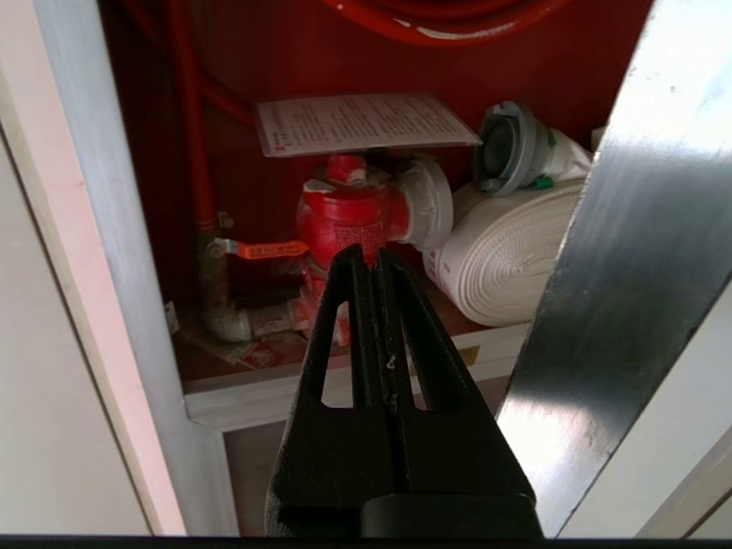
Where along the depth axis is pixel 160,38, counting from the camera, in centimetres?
44.1 centimetres.
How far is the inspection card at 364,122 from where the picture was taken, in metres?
0.489 metres.
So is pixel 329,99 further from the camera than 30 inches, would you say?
No.
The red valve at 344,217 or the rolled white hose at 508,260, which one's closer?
The red valve.
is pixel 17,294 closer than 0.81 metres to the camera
Yes.
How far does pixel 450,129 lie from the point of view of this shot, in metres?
0.486 metres.
